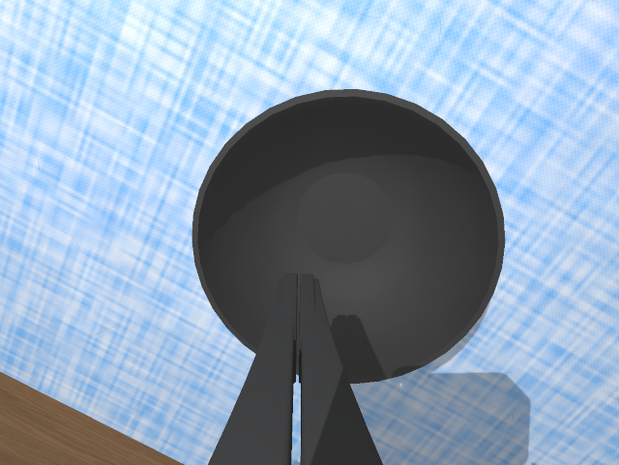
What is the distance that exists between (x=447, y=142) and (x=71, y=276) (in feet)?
0.88

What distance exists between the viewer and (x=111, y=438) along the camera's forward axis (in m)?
1.20

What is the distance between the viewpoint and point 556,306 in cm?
25.4

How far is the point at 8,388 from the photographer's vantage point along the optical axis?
3.869 ft

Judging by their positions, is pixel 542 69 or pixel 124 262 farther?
pixel 124 262

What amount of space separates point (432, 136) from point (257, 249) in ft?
0.39

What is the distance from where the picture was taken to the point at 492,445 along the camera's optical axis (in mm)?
292

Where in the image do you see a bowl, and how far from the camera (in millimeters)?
(352,227), 248 millimeters

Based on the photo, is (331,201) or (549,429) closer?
(331,201)

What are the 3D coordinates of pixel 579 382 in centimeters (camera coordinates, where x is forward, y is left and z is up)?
(26.9, -18.4, -10.2)

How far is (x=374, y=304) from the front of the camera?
0.25 meters

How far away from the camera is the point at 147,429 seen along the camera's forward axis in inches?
12.74

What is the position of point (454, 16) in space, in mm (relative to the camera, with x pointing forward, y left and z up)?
(211, -77, 115)

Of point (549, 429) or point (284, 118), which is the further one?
point (549, 429)

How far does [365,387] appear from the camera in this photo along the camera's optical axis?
28.9 centimetres

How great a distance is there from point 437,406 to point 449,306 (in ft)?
0.37

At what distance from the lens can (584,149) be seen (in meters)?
0.22

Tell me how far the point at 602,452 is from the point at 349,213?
254mm
